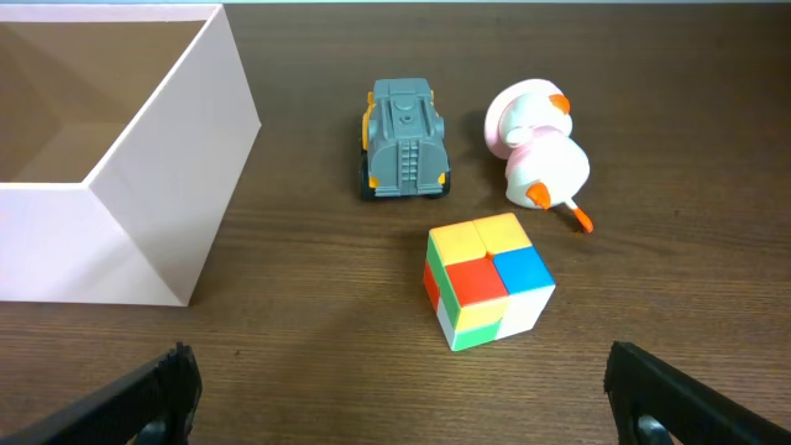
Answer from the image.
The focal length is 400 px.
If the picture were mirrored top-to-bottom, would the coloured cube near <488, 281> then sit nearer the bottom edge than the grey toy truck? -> No
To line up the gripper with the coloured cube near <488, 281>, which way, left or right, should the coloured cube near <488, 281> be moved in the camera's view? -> Left
